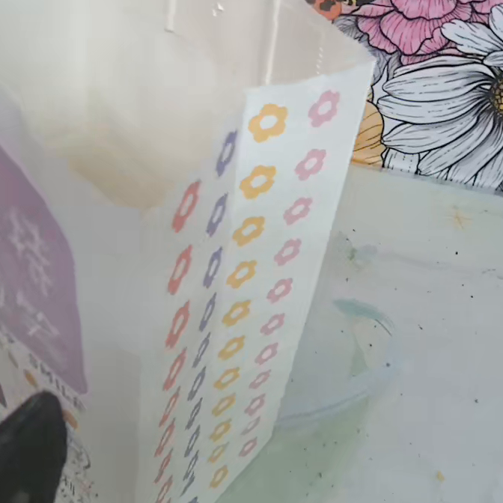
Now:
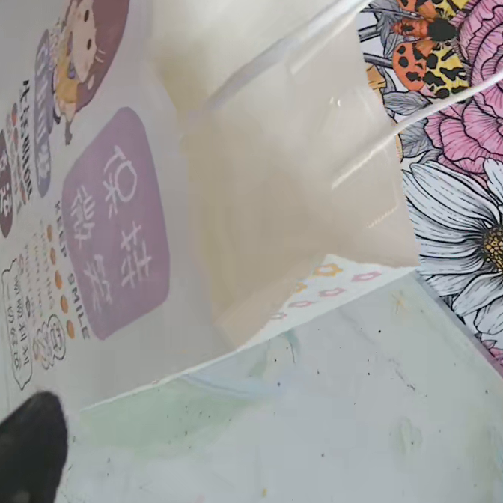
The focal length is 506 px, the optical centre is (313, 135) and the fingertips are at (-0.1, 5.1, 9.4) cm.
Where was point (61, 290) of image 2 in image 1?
[38, 385]
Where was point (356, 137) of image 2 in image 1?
[252, 12]
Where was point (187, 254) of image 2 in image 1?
[62, 190]
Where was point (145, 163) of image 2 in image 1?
out of view
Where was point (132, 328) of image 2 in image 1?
[84, 331]
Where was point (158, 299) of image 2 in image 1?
[69, 263]
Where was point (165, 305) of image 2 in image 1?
[78, 258]
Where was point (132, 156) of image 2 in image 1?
out of view
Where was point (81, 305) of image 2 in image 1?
[54, 377]
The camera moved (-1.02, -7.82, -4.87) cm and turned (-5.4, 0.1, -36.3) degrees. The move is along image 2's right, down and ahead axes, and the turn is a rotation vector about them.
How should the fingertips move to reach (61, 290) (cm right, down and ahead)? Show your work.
Same point in image 1: (38, 385)
Lens distortion: small
Corrected for the turn = (38, 385) rotated by (5.4, -0.1, 36.3) degrees = (-35, 128)
Parallax in y = 128 - 290 = -162 px
Pixels from centre = 128 - 135 = -7 px
Depth = (focal length × move down - pixels from centre × move ahead) / parallax = (506 × (-7.82) - (-7) × (-4.87)) / (-162) = (-3956.92 - 34.09) / (-162) = -3991.01 / (-162) = 24.6 cm
Right of the camera ≈ -12.2 cm
Down from the camera ≈ 7.0 cm
Offset = (right, down, depth) - fingertips = (-12.2, 7.0, 24.6) - (-0.1, 5.1, 9.4) = (-12.1, 1.9, 15.2) cm
Would the fingertips close on that exact spot? no
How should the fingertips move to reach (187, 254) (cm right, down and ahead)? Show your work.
Same point in image 1: (62, 190)
Lens distortion: small
Corrected for the turn = (62, 190) rotated by (5.4, -0.1, 36.3) degrees = (90, -16)
Parallax in y = -16 - 254 = -270 px
Pixels from centre = -16 - 135 = -151 px
Depth = (focal length × move down - pixels from centre × move ahead) / parallax = (506 × (-7.82) - (-151) × (-4.87)) / (-270) = (-3956.92 - 735.37) / (-270) = -4692.29 / (-270) = 17.4 cm
Right of the camera ≈ -4.3 cm
Down from the camera ≈ 3.8 cm
Offset = (right, down, depth) - fingertips = (-4.3, 3.8, 17.4) - (-0.1, 5.1, 9.4) = (-4.2, -1.3, 8.0) cm
Would the fingertips close on that exact spot? no
